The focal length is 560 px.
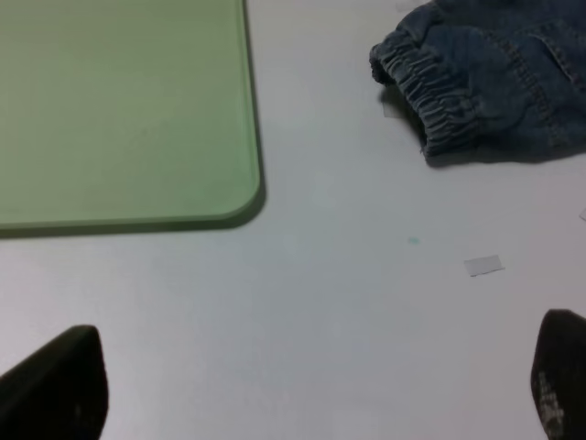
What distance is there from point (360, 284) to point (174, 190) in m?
0.151

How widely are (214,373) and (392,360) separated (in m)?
0.114

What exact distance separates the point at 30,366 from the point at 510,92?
0.431 m

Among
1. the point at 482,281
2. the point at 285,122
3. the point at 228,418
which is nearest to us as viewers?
the point at 228,418

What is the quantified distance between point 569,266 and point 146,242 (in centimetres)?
30.6

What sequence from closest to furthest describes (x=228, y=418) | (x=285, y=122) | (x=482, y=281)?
(x=228, y=418) < (x=482, y=281) < (x=285, y=122)

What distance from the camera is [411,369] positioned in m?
0.360

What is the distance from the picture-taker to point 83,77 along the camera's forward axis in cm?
45.7

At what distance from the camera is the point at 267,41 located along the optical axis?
0.504 meters

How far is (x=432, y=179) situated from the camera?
44.3 centimetres

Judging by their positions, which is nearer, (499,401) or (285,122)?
(499,401)

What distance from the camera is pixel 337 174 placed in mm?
435

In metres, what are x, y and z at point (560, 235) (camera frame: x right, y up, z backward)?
(0.204, -0.014, -0.428)

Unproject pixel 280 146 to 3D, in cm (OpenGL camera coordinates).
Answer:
(-0.9, 5.6, -44.4)

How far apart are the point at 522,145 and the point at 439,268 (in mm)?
134

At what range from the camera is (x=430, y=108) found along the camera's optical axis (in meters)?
0.427

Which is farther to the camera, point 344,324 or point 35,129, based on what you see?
point 35,129

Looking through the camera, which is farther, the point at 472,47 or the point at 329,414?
the point at 472,47

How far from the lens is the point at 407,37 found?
452 millimetres

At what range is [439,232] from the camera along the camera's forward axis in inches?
16.43

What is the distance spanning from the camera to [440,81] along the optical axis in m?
0.432

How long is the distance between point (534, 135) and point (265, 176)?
21.9cm

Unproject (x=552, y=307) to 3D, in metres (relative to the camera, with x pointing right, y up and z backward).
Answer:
(0.183, -0.063, -0.395)
